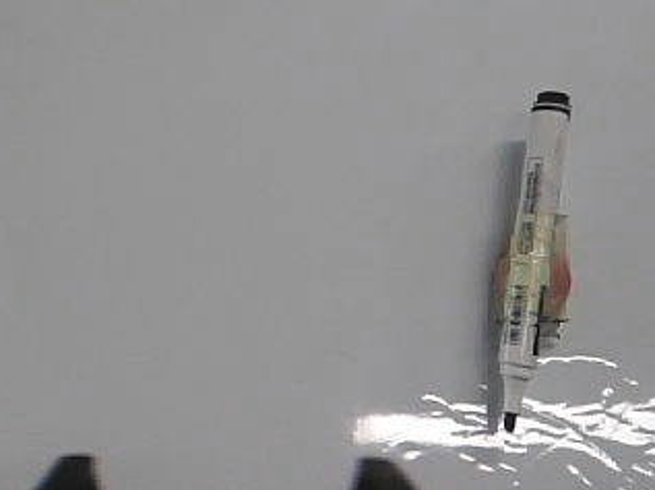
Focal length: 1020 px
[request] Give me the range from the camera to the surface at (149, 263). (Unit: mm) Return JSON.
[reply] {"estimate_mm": 430}
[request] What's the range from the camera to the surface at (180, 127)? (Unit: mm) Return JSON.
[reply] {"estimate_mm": 444}
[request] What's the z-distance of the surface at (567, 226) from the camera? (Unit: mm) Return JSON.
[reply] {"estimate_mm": 440}
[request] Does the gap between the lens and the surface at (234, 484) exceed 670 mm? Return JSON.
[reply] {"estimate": false}
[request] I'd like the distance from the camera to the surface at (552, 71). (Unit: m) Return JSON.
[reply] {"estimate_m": 0.456}
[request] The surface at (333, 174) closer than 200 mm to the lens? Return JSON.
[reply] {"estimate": false}
